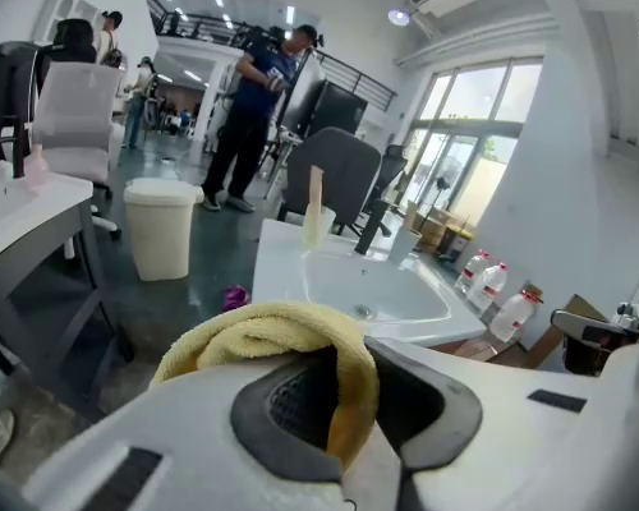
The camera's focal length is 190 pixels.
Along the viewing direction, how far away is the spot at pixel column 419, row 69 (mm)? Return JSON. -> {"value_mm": 3709}
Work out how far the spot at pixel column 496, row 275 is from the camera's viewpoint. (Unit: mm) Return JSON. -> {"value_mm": 1496}
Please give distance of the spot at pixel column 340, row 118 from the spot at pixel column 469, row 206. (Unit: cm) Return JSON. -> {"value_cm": 283.6}
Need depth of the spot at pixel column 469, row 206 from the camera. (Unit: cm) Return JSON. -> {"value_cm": 268.1}
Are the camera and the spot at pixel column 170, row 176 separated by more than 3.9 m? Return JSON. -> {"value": false}
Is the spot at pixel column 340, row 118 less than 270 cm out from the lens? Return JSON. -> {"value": true}
